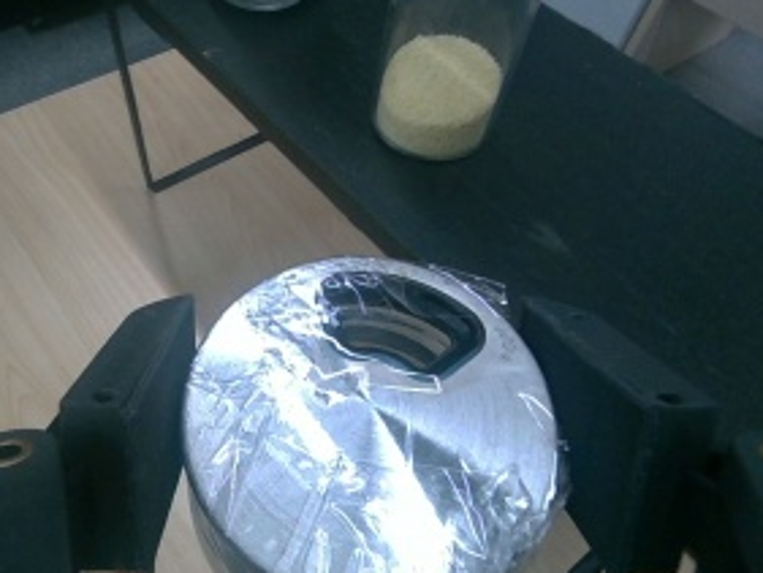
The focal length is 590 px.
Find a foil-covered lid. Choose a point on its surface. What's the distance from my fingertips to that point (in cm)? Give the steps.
Where the fingertips would meet: pixel (350, 334), depth ≈ 11.2 cm
Foil-covered lid: pixel (373, 454), depth ≈ 8.0 cm
Forward = object depth - fingertip depth = 8.0 - 11.2 = -3.2 cm
Right of the fingertips ≈ 0.1 cm
Down from the fingertips ≈ 1.4 cm
Distance = sqrt(forward^2 + right^2 + down^2) = sqrt((-3.2)^2 + 0.1^2 + 1.4^2) = 3.5 cm
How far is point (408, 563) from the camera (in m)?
0.072
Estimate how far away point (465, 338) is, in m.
0.095
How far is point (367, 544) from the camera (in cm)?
7.3
